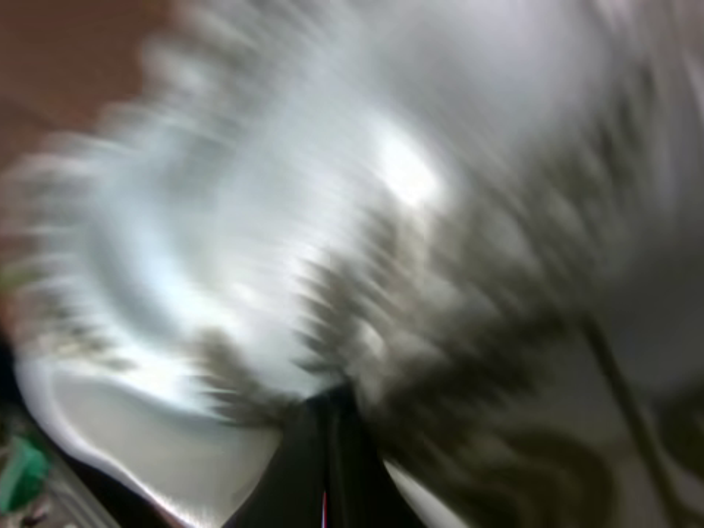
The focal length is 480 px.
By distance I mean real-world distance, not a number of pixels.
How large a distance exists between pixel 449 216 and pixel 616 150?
4.4cm

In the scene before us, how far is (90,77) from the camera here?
0.631 feet

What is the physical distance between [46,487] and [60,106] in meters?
0.258

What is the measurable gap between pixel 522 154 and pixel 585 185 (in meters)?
0.017

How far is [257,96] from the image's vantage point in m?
0.157

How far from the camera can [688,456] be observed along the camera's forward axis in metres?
0.128

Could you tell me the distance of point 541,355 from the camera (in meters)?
0.139

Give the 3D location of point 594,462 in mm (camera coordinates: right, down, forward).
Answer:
(70, 58, 142)

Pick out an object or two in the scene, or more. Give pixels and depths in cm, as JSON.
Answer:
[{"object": "fern-print garment", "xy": [373, 191], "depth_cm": 14.6}]

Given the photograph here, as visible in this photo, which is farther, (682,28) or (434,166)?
(434,166)

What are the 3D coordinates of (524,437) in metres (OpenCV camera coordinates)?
(0.053, 0.054, 0.150)

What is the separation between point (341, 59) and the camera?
13.8cm

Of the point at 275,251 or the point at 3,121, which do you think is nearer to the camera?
the point at 275,251

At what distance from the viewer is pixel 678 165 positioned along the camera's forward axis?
11.0 cm

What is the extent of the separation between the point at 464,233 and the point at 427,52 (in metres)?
0.050

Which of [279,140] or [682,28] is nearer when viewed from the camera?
[682,28]

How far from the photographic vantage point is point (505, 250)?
0.439ft

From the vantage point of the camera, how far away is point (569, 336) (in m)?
0.134
